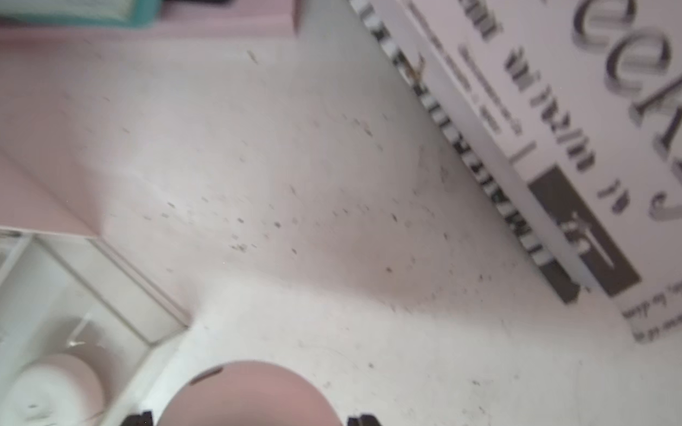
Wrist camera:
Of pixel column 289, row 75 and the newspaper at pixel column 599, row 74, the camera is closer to the newspaper at pixel column 599, row 74.
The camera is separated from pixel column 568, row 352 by 0.184 m.
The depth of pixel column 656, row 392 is 0.184 m.
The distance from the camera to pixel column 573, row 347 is 0.184 m.
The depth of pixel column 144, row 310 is 0.173 m.
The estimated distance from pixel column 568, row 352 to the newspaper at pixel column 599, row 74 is 0.109 m.
